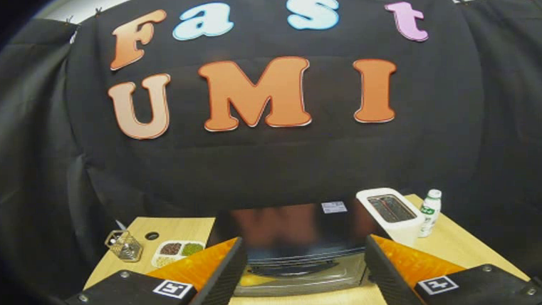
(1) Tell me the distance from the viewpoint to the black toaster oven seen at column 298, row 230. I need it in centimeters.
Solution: 45.9cm
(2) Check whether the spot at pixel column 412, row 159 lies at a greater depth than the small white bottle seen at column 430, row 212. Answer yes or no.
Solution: Yes
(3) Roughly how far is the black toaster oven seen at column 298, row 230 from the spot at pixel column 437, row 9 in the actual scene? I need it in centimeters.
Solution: 110.5cm
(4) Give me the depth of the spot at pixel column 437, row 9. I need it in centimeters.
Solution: 60.2cm
